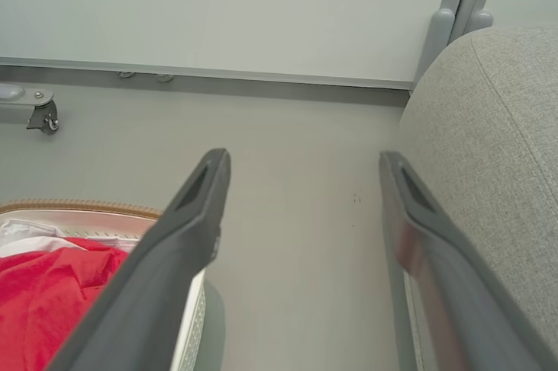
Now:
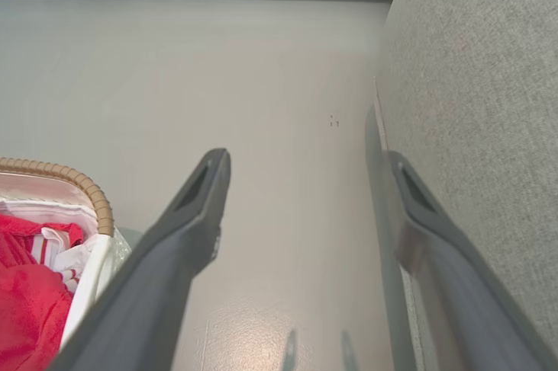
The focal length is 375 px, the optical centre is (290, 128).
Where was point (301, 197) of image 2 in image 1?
[328, 258]
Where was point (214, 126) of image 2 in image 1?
[259, 197]
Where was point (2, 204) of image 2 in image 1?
[115, 240]
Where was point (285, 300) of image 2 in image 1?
[313, 339]
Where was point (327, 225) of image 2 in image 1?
[348, 282]
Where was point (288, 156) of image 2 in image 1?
[318, 225]
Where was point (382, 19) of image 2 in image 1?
[394, 121]
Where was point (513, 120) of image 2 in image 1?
[461, 192]
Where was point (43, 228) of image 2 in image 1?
hidden
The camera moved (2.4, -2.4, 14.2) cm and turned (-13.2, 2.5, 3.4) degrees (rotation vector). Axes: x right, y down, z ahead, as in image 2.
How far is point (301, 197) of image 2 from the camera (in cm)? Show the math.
Match in image 1: (328, 258)
Lens distortion: small
Without the rotation = (328, 258) rotated by (13.2, -2.5, -3.4) degrees = (315, 165)
Disparity in y = 165 - 197 = -32 px
Pixels from centre = 165 - 128 = 37 px
Depth = (focal length * move down - pixels from centre * move ahead) / disparity = (375 * (-2.4) - 37 * 14.2) / (-32) = (-900 - 525.4) / (-32) = -1425.4 / (-32) = 44.5 cm
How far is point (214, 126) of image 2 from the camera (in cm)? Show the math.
Match in image 1: (259, 197)
Lens distortion: small
Without the rotation = (259, 197) rotated by (13.2, -2.5, -3.4) degrees = (245, 112)
Disparity in x = 245 - 214 = 31 px
Pixels from centre = 245 - 290 = -45 px
Depth = (focal length * move right - pixels from centre * move ahead) / disparity = (375 * 2.4 - (-45) * 14.2) / 31 = (900 - (-639)) / 31 = 1539 / 31 = 49.6 cm
